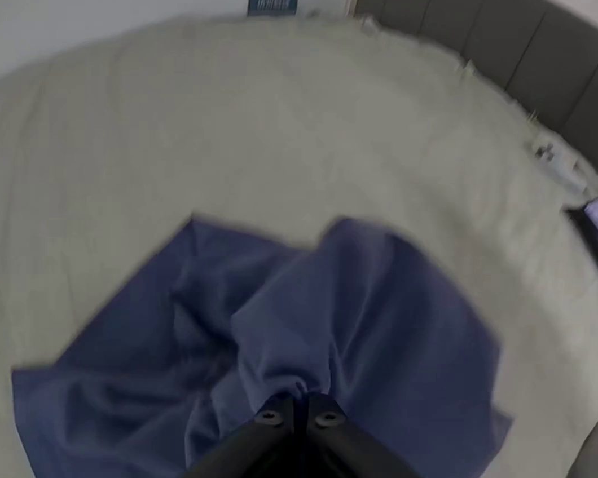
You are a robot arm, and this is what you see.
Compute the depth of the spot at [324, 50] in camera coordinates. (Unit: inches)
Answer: Approx. 24.1 inches
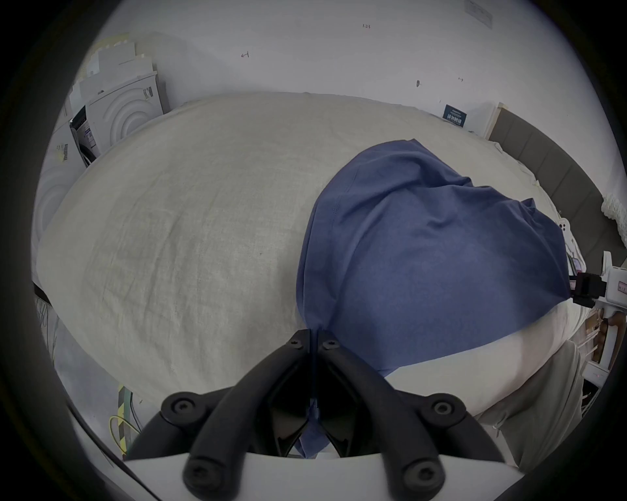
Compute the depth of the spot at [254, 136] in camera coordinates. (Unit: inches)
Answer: Approx. 11.1 inches
